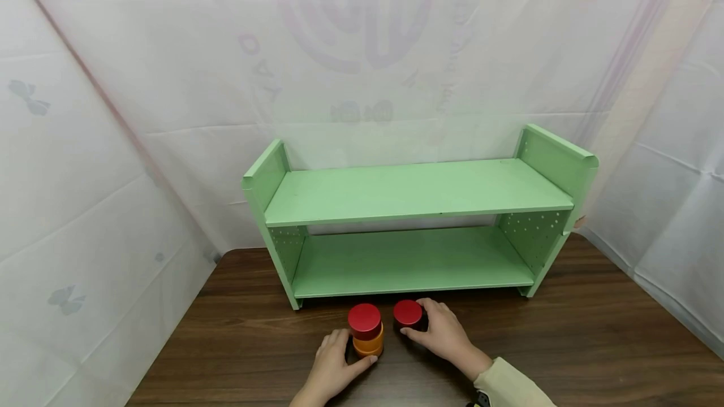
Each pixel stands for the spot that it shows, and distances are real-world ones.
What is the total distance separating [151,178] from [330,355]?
1.627 ft

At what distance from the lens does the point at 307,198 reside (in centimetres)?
46.8

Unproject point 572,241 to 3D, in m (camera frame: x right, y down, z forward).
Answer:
(0.544, 0.115, 0.716)

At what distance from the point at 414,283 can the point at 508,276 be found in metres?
0.192

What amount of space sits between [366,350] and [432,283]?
0.610 feet

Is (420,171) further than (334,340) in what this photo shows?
Yes

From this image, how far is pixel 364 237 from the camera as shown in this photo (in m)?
0.692

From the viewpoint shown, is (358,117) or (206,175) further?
(206,175)

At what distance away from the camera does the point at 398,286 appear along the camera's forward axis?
534mm

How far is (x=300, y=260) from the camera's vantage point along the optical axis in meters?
0.618

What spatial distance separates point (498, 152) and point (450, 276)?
1.020ft

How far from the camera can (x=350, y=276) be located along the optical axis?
56.1 centimetres

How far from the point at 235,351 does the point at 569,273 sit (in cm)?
74.2

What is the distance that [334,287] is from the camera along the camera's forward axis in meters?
0.539

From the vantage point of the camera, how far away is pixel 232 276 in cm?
67.7

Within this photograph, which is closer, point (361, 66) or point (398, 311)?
point (361, 66)

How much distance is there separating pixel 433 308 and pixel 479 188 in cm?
24.6

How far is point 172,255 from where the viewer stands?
55.8cm

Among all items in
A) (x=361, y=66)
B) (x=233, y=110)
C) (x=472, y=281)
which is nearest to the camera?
(x=361, y=66)

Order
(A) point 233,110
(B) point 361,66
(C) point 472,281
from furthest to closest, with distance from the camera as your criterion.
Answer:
(C) point 472,281
(A) point 233,110
(B) point 361,66

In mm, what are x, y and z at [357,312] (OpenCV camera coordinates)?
(-21, 197, 430)

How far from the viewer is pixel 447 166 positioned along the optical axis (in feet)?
1.819

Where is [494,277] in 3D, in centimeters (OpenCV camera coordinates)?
(25.2, 16.8, 54.1)
